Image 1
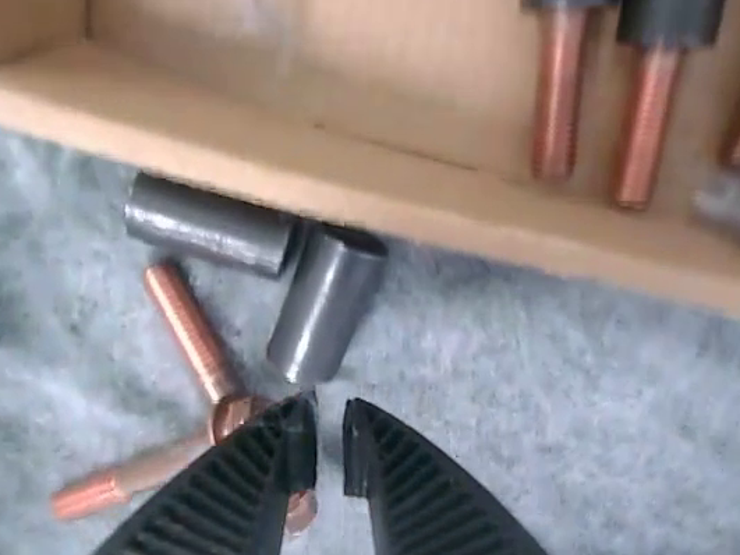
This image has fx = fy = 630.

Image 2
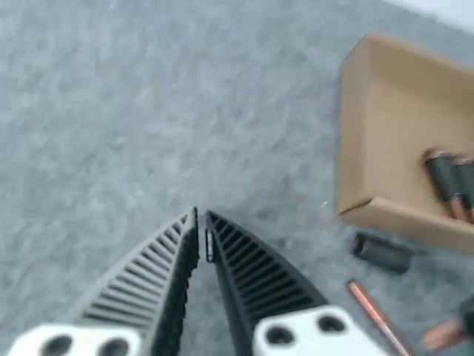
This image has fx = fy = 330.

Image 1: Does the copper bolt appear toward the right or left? Right.
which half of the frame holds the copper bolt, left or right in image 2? Right.
